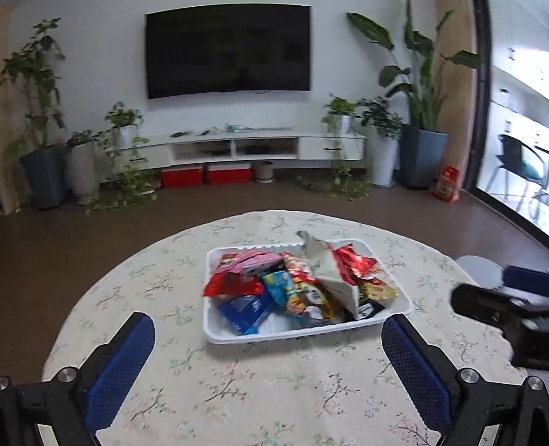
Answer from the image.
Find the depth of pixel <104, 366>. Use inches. About 2.6 inches.
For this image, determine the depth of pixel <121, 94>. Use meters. About 1.865 meters.
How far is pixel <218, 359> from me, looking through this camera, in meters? About 0.292 meters.
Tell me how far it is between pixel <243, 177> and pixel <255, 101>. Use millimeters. About 647 millimeters.
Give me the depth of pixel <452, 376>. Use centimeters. About 6.2 centimeters.
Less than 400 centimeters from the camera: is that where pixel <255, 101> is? Yes.
